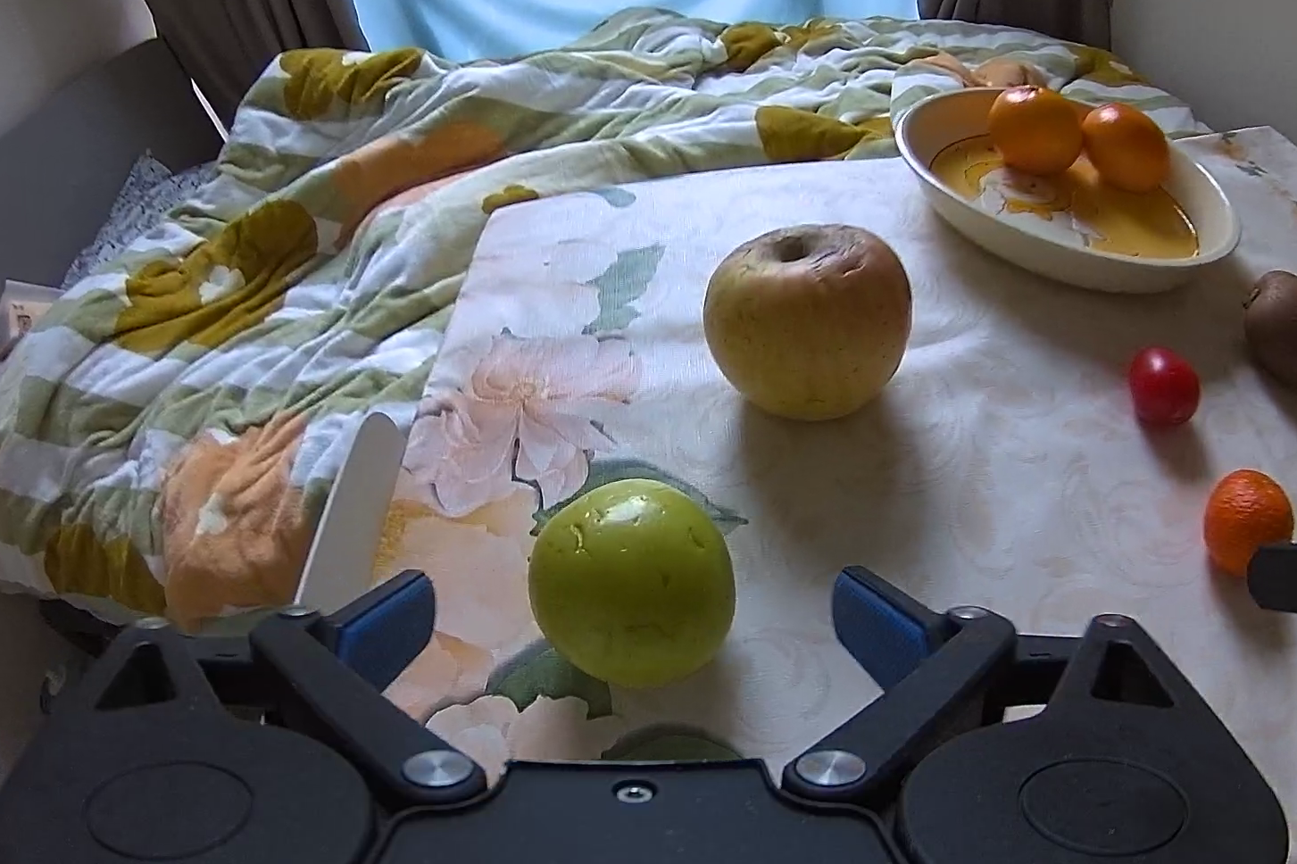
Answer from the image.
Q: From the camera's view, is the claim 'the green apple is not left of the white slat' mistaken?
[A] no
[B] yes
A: [A]
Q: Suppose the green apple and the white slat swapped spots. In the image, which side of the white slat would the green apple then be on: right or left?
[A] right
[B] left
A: [B]
